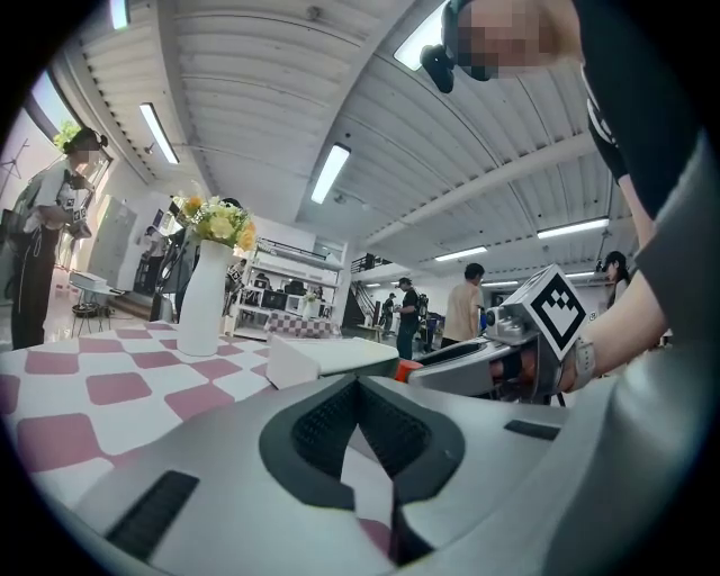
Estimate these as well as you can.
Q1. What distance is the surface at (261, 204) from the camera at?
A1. The surface at (261, 204) is at a depth of 322.8 cm.

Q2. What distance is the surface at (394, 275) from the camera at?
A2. The surface at (394, 275) is at a depth of 528.0 cm.

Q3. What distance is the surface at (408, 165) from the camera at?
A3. The surface at (408, 165) is at a depth of 197.3 cm.

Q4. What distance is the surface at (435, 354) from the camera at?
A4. The surface at (435, 354) is at a depth of 20.2 cm.

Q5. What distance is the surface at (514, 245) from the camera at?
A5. The surface at (514, 245) is at a depth of 303.1 cm.

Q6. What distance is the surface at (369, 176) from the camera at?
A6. The surface at (369, 176) is at a depth of 229.7 cm.

